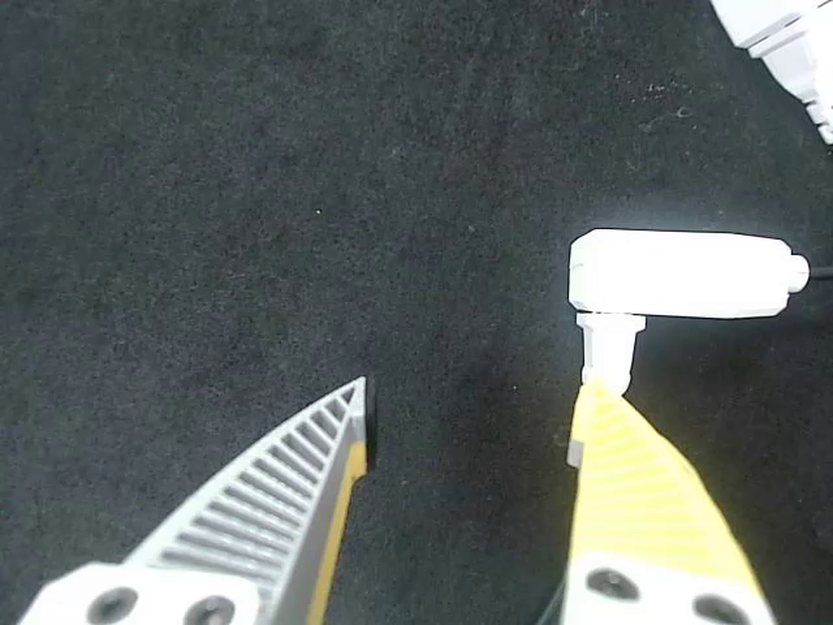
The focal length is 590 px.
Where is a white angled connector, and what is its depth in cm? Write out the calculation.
Pixel: (682, 274)
Endpoints: (578, 310), (772, 315)
Apparent size = sqrt((772 - 578)^2 + (315 - 310)^2) = 194 px
Real size: about 4.7 cm
Distance from the camera = focal length * real size / apparent size = 590 * 4.7 / 194 = 14.3 cm
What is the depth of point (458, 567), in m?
0.163
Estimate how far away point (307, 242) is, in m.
0.174
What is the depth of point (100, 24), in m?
0.182
